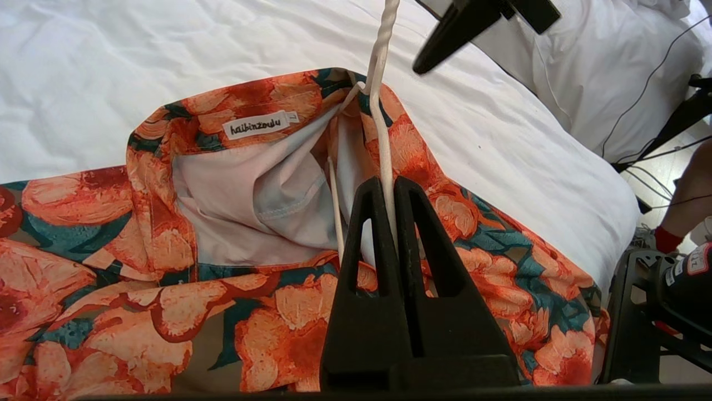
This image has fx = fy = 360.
Tell me how far into the scene the shirt seen at x=138, y=267 sits, measured from the camera. Spell it out. -> twenty-seven centimetres
Can you estimate how far the surface at x=132, y=287 is from the surface at x=341, y=161? Spell it out. -> eighteen centimetres
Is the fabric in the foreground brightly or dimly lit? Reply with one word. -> Brightly
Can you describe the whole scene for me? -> A floral garment in orange, red and teal lies on a white sheet, with its pale lining showing at the neck. A black gripper holds a whitish cord over it. Another black gripper-like part is at the top, and dark equipment and cables are on the right.
Can you measure the shirt seen at x=138, y=267 to the surface at x=266, y=117? Spell it out. -> fifteen centimetres
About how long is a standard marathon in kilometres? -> About 42 kilometres
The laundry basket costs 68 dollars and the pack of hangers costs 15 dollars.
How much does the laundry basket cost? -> 68 dollars
The surface at x=71, y=281 to the surface at x=683, y=177, how far? Spell it out. -> one hundred sixty-eight centimetres
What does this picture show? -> It shows a black gripper holding a pale cord above a piece of flower-patterned clothing on a white surface.
